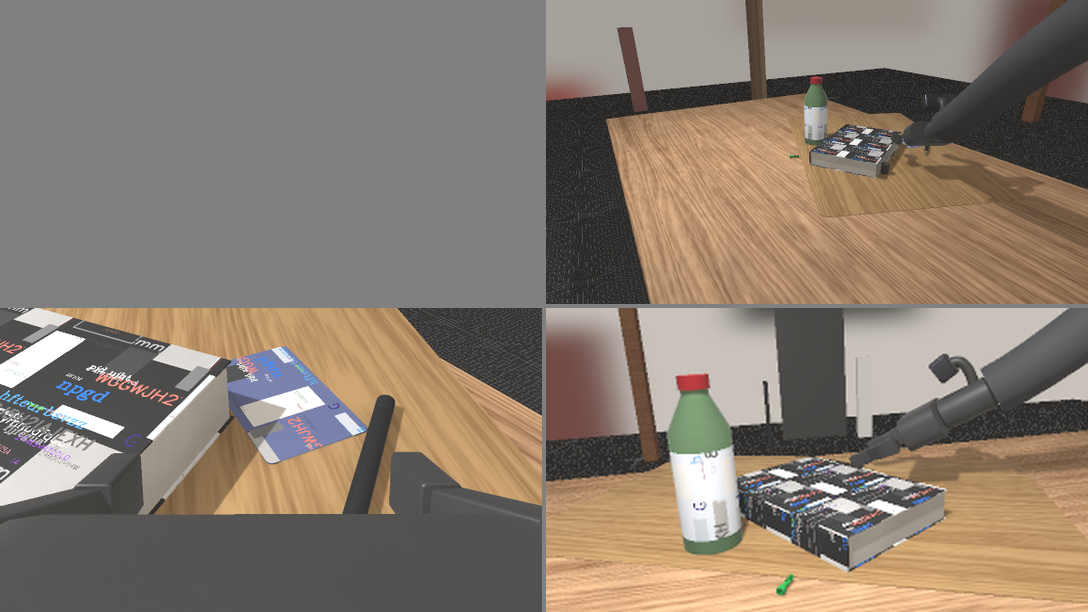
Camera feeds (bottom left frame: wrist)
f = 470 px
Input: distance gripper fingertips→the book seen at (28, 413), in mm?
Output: 101 millimeters
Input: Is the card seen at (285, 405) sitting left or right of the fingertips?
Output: right
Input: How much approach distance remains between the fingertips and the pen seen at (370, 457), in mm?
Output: 46 millimeters
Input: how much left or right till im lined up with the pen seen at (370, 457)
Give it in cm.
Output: right: 4.4 centimeters
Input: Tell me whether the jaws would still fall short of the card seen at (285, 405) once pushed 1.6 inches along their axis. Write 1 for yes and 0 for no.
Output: 1
